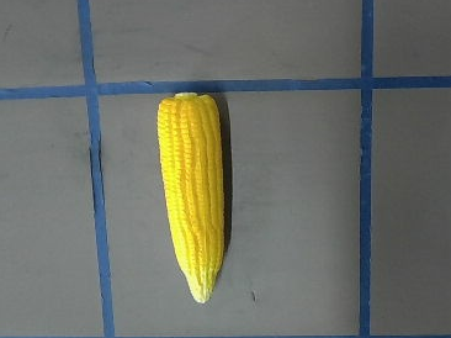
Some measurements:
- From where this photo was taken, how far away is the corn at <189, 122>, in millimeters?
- Its depth is about 456 mm.
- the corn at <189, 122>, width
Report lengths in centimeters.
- Close to 4.7 cm.
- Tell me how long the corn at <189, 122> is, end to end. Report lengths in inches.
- Around 7.3 in, longest side.
